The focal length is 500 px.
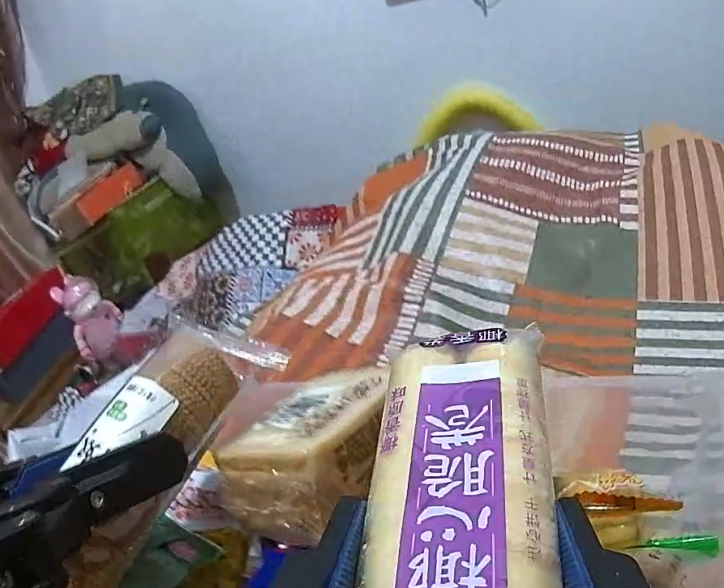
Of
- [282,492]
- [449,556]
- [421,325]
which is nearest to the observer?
[449,556]

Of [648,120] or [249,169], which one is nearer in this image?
[648,120]

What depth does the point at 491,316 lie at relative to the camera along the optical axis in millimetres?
437

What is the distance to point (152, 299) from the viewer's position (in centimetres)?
112.7

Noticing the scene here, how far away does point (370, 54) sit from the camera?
53.46 inches

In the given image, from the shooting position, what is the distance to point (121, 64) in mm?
1601

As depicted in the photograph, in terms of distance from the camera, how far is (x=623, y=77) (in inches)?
45.36

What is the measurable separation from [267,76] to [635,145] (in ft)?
4.009

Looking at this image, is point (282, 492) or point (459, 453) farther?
point (282, 492)

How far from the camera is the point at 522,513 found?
0.291 ft

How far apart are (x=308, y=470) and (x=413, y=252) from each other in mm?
361

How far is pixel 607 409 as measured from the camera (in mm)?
173

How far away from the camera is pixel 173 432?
0.160m

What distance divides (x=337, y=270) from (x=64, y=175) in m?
1.340

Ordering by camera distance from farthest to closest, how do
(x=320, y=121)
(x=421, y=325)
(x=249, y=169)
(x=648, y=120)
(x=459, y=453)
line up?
(x=249, y=169) → (x=320, y=121) → (x=648, y=120) → (x=421, y=325) → (x=459, y=453)

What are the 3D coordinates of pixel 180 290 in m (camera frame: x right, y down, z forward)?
(-0.414, -0.022, 1.094)

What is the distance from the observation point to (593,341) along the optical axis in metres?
0.388

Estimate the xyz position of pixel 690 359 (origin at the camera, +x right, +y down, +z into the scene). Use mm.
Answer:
(255, 43, 330)

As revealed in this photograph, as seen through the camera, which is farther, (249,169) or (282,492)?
(249,169)

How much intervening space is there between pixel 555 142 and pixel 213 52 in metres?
1.316

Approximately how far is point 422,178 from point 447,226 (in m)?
0.113

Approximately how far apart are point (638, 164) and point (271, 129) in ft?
4.212

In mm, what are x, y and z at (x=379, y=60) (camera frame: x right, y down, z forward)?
(24, -688, 1360)
